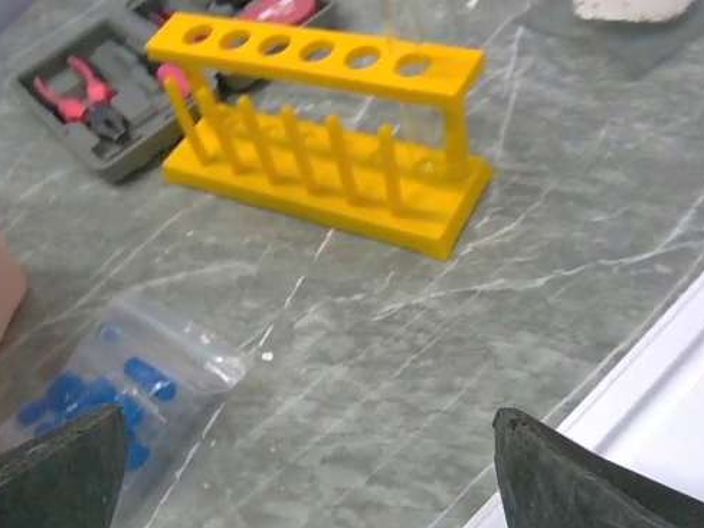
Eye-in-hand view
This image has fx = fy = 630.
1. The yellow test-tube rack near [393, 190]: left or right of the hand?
Right.
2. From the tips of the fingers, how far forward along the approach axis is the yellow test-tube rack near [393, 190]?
Roughly 23.0 centimeters.
